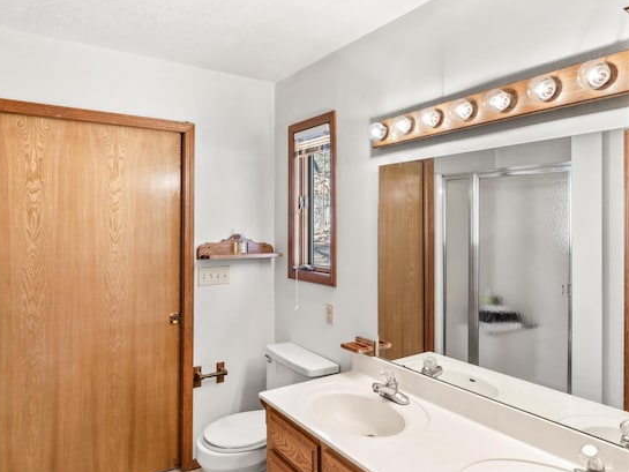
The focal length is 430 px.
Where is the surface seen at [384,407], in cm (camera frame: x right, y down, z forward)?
(26, 64, 160)

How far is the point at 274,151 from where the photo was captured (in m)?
2.72

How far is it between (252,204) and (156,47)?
974mm

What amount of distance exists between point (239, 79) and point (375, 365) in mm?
1811

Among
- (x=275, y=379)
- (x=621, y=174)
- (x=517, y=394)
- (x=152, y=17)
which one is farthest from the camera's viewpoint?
(x=275, y=379)

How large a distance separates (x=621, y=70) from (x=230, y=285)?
2.08 m

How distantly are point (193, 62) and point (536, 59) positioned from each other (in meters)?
1.75

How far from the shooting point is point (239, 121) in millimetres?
2604

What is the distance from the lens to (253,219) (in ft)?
8.70

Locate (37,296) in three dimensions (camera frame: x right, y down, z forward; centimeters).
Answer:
(-130, 28, 207)

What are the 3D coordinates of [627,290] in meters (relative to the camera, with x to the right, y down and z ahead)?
(0.83, 0.14, 1.14)

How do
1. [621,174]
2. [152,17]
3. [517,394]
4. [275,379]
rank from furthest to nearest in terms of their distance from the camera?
[275,379] > [152,17] > [517,394] > [621,174]

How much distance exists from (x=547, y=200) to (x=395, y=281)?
725 millimetres

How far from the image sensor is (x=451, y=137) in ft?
5.34

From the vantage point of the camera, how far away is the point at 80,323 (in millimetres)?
2170

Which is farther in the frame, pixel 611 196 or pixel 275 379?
pixel 275 379

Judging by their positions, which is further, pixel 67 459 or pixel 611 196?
pixel 67 459

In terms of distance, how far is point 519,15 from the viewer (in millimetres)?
1417

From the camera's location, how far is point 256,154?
266 centimetres

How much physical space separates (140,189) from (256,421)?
52.9 inches

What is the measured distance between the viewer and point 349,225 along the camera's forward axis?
6.98ft

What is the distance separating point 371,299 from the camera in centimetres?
200

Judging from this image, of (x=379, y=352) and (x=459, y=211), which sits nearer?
(x=459, y=211)
